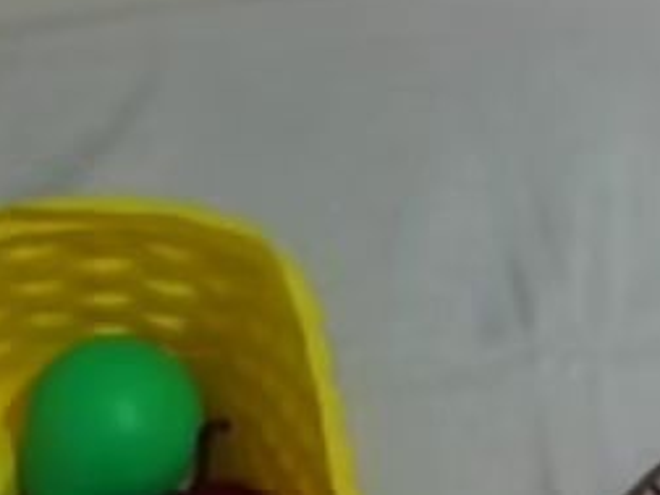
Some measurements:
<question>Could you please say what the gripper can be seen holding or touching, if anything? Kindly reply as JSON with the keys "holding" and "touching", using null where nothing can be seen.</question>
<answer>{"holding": null, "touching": null}</answer>
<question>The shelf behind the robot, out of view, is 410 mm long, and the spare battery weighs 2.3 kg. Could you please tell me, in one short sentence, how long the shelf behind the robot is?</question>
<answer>The shelf behind the robot is 410 mm long.</answer>
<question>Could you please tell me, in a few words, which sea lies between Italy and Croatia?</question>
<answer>The Adriatic Sea</answer>
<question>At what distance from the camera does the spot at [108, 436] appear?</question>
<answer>~14.1 in</answer>
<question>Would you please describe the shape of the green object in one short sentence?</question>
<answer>The green object looks rounded, like a ball.</answer>
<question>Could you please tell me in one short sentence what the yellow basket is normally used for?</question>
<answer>It is normally used for holding or carrying things.</answer>
